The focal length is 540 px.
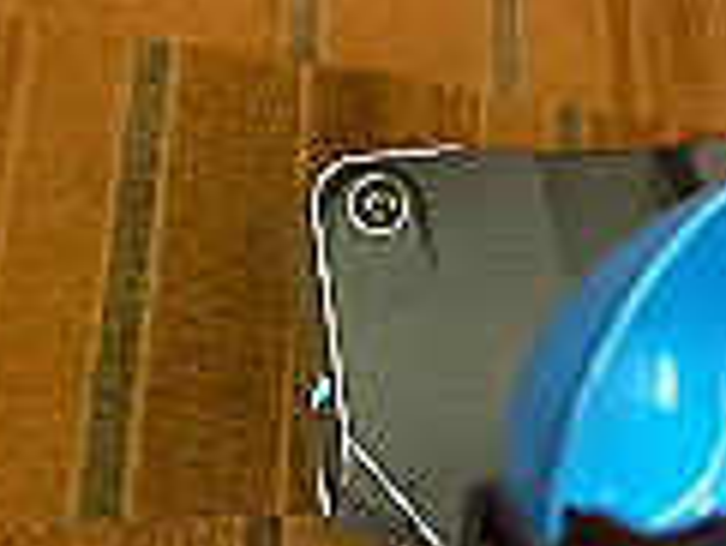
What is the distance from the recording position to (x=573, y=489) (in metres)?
0.159

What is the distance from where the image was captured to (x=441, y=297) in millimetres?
479

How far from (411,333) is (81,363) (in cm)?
45.6

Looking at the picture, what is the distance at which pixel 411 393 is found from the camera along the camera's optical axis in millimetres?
456

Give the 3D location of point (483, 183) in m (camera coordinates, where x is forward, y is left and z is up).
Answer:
(0.513, -0.115, 0.086)

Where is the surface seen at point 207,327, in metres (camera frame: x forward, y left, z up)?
(0.733, 0.201, -0.070)

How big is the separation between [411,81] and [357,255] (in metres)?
0.474

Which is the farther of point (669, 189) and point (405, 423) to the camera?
point (669, 189)

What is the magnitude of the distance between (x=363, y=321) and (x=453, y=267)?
3.76 inches

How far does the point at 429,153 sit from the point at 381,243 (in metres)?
0.107

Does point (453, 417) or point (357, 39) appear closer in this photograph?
point (453, 417)

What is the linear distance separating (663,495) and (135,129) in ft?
2.495

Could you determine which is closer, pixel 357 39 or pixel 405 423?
pixel 405 423

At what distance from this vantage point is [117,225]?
0.737 metres

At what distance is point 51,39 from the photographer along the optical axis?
761 millimetres

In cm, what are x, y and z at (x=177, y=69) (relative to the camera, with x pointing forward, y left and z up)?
(78.1, 25.5, 28.4)

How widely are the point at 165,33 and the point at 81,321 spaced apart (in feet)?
1.343

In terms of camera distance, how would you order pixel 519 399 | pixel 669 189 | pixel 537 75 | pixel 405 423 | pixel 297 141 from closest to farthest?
pixel 519 399 → pixel 405 423 → pixel 669 189 → pixel 297 141 → pixel 537 75

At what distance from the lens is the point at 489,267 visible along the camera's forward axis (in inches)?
19.31

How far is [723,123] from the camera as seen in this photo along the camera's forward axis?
0.964 m

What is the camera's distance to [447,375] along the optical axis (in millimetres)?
464

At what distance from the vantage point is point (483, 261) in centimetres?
49.2

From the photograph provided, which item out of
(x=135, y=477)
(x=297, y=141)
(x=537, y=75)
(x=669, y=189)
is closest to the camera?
(x=669, y=189)
